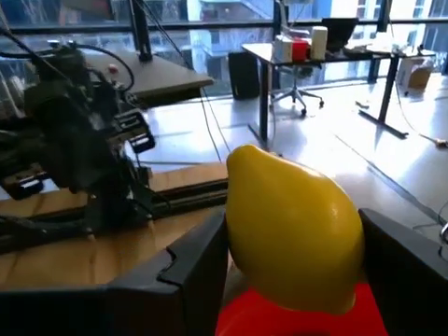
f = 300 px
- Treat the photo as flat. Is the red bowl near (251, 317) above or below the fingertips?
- The red bowl near (251, 317) appears below the fingertips in the photo.
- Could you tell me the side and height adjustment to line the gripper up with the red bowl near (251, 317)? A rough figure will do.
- To line the gripper up with the red bowl, it should move 3cm left and 14cm down.
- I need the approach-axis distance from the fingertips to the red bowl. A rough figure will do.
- To be level with the red bowl, the gripper must still advance 9cm.
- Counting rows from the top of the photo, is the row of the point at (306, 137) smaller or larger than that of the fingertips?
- The row number is smaller for the point at (306, 137).
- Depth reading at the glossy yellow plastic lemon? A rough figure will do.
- The estimated depth of the glossy yellow plastic lemon from the camera is 9cm.
